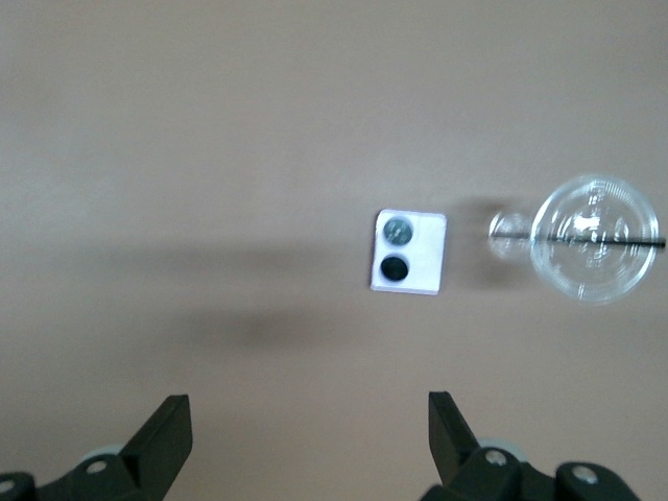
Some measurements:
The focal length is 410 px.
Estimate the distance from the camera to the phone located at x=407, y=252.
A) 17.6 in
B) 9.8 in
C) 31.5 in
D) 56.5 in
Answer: A
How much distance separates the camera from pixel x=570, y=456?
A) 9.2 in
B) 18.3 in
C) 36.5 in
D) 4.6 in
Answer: B
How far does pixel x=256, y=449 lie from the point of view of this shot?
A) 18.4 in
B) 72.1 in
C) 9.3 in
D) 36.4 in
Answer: A
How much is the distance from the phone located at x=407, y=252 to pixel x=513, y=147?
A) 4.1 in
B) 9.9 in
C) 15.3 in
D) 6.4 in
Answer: D
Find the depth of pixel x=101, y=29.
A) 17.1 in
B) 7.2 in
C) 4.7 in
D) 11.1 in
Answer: A
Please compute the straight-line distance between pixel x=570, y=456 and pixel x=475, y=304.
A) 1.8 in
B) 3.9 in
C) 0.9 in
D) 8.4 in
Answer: D
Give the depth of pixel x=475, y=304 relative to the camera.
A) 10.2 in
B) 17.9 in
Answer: B
